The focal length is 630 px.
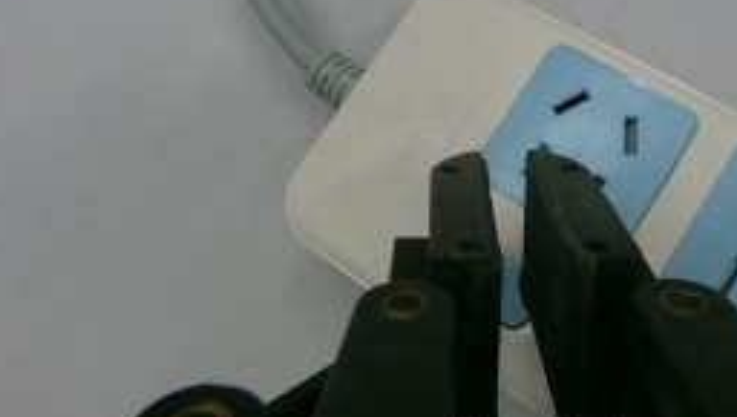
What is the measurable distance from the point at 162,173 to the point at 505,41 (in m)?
0.107

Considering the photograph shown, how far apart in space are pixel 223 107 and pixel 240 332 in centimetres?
6.4

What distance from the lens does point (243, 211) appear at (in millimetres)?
176

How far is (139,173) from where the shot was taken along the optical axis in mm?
189

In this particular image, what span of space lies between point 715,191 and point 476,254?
0.210 ft

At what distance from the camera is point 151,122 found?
19.2cm

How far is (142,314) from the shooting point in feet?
0.586

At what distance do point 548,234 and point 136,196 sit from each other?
13.7 centimetres

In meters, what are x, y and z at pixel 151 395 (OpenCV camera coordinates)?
(-0.055, 0.048, 0.173)

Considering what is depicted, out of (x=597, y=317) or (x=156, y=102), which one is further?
(x=156, y=102)

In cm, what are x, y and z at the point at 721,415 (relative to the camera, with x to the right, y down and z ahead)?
(3.0, 1.8, 5.1)

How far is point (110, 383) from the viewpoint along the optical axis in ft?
0.581

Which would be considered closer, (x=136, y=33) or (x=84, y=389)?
(x=84, y=389)

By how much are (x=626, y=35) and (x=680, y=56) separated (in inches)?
0.58

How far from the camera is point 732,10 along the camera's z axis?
0.477 ft

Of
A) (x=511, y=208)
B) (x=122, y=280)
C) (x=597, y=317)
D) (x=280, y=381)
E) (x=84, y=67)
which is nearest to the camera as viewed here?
(x=597, y=317)

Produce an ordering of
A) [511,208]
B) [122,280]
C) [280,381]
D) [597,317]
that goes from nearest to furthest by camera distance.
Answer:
[597,317], [511,208], [280,381], [122,280]

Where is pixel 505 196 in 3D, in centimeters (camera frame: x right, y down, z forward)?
(2.8, -0.2, 12.5)

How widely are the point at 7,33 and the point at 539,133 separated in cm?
18.4

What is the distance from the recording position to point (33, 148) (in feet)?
0.665

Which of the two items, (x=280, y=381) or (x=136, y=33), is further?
(x=136, y=33)

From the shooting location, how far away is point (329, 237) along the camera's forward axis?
0.135 meters

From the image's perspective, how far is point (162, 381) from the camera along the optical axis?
173mm
